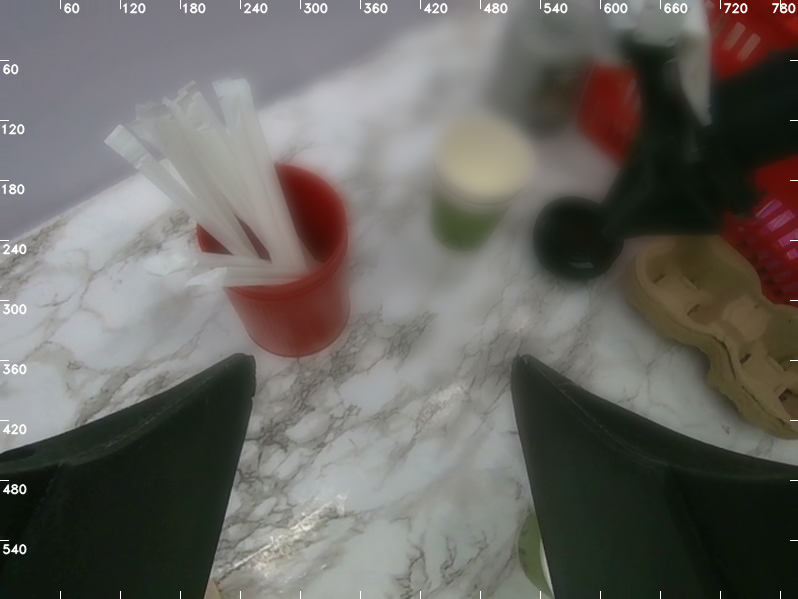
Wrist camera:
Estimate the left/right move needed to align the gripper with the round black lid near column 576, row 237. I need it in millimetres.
About 193 mm right.
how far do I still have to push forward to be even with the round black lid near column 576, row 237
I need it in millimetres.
Something like 308 mm.
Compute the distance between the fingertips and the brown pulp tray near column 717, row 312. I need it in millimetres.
I estimate 424 mm.
